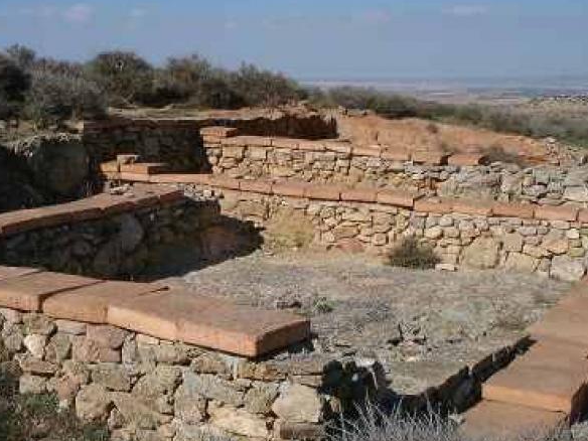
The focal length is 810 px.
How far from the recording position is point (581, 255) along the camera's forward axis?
9.14m

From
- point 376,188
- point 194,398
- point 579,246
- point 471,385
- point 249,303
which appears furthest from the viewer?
point 376,188

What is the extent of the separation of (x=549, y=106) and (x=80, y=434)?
57.7m

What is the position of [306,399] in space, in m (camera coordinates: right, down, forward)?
(0.06, 0.90, 4.06)

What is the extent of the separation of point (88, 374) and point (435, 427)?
6.65 ft

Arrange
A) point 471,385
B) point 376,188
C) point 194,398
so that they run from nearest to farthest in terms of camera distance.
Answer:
1. point 194,398
2. point 471,385
3. point 376,188

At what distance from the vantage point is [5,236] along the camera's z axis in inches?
294

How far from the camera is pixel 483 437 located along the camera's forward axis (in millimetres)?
3990

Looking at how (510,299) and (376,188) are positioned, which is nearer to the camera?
(510,299)

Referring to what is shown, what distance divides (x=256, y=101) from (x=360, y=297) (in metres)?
11.8

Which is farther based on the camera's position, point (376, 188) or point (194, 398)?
point (376, 188)

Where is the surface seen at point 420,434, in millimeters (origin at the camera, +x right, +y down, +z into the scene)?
(570, 966, 3647)

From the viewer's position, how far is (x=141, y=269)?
9373 millimetres

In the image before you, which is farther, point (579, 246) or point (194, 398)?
point (579, 246)

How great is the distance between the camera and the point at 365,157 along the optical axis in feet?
38.9

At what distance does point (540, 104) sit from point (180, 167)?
52545 millimetres

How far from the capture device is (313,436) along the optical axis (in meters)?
4.05

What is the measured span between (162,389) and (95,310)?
0.62 meters

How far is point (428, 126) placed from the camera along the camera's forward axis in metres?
20.9

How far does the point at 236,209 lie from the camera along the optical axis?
35.7 ft

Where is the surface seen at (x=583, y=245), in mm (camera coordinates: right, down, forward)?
(3247, 277, 9114)

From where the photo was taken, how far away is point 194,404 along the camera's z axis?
14.3 ft

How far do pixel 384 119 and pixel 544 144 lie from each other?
4.02 metres
